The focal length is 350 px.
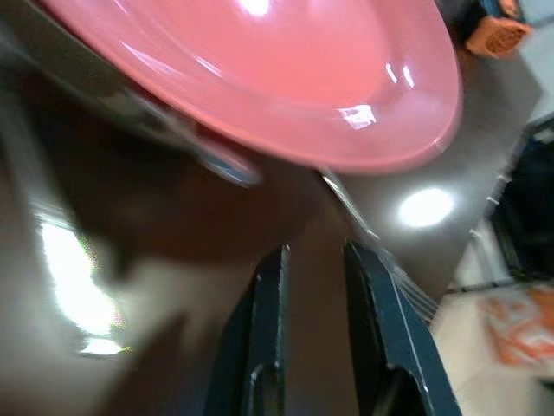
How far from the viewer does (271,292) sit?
0.263ft

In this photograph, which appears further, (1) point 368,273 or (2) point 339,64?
(2) point 339,64

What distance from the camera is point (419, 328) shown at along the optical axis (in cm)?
7.2

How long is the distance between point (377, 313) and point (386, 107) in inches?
5.42

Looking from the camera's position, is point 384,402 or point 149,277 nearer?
point 384,402

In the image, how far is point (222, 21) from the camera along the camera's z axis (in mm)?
148

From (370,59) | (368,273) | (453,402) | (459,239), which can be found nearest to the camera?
(453,402)

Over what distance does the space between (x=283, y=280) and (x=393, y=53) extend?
181 millimetres

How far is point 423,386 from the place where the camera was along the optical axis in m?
0.06

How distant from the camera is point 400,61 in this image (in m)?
0.21

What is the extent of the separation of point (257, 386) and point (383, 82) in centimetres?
18.1

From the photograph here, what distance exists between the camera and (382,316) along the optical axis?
72mm

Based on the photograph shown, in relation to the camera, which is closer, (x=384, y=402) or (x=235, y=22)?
(x=384, y=402)

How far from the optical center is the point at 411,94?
194mm

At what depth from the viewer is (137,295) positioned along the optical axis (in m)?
0.14

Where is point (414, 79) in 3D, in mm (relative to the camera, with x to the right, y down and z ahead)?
(77, -74, 201)

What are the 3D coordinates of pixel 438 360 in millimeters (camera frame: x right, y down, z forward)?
(30, 29, 66)

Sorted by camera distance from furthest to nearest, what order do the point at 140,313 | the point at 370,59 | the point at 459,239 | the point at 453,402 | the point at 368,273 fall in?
the point at 459,239 → the point at 370,59 → the point at 140,313 → the point at 368,273 → the point at 453,402

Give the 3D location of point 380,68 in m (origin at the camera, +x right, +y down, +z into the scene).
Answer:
(0.059, -0.080, 0.202)

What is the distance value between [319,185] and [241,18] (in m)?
0.10

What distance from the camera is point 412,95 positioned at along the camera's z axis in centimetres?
19.2

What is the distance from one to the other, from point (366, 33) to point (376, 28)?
0.037 ft

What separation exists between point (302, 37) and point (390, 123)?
0.203 feet
